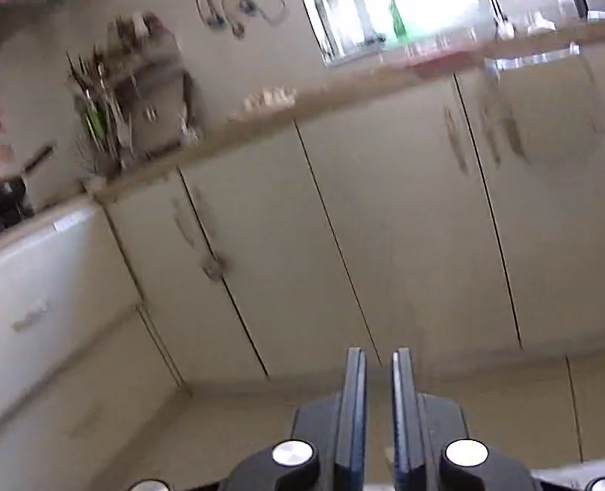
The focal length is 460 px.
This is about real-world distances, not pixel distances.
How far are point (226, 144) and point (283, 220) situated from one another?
0.801 ft

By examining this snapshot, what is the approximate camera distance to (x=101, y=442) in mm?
1207

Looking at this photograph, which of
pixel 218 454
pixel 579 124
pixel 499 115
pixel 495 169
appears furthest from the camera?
pixel 218 454

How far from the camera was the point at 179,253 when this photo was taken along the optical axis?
1.337 m

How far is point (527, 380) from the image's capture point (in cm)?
100.4

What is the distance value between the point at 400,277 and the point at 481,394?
358 mm

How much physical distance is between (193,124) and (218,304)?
2.355ft

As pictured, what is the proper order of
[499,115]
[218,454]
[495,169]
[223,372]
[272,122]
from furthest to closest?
[223,372]
[218,454]
[272,122]
[495,169]
[499,115]

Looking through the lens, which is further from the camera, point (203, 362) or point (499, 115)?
point (203, 362)

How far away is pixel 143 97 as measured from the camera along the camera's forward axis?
5.662 feet

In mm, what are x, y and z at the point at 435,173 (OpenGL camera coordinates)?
(290, 161, -973)

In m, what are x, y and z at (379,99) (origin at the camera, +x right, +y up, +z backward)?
(0.162, 0.321, -0.966)

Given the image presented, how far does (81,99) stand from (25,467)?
1464mm

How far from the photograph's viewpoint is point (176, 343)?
1505mm

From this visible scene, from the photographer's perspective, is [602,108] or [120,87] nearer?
[602,108]

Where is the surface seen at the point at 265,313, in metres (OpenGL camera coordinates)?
(-0.107, -0.193, -1.308)

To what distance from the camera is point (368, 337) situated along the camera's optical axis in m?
1.209

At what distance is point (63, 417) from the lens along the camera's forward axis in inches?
43.53

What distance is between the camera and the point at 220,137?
115.5 cm

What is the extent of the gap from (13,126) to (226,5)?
1.032 m

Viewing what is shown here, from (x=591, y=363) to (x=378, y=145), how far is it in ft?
2.467

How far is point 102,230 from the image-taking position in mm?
1352

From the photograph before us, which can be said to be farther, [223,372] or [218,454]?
[223,372]
